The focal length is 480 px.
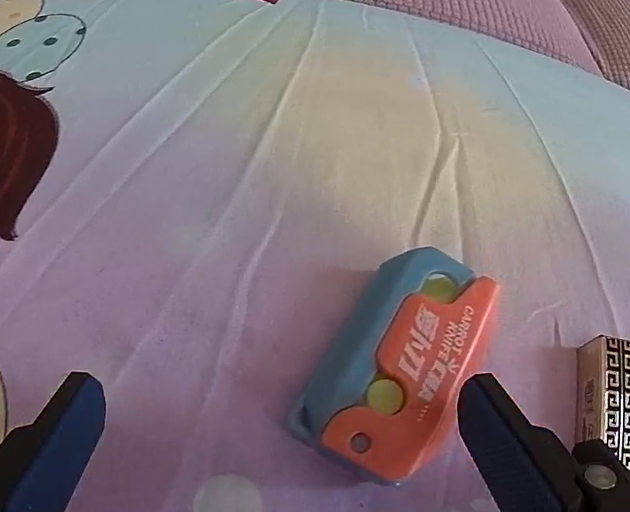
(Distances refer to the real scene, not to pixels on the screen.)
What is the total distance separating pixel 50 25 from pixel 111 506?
225 millimetres

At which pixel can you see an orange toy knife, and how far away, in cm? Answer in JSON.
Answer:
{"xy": [401, 398], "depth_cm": 12.2}

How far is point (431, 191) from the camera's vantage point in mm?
179

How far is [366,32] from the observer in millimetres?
230

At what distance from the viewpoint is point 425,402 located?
0.121 meters

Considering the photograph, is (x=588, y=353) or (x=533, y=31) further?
(x=533, y=31)

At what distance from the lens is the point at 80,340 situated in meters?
0.129

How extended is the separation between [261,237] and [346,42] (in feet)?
0.408

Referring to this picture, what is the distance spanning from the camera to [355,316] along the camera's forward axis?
0.137 m

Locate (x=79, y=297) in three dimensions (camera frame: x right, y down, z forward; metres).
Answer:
(-0.073, 0.013, 0.134)

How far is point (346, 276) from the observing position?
15.4 centimetres

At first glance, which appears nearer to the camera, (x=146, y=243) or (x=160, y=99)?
(x=146, y=243)

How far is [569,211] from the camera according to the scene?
18.7cm

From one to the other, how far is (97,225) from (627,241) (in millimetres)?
221

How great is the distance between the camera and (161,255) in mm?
146

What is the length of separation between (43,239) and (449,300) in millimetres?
132

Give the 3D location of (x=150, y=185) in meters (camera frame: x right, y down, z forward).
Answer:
(-0.057, -0.025, 0.158)

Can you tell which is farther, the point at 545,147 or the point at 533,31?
the point at 533,31
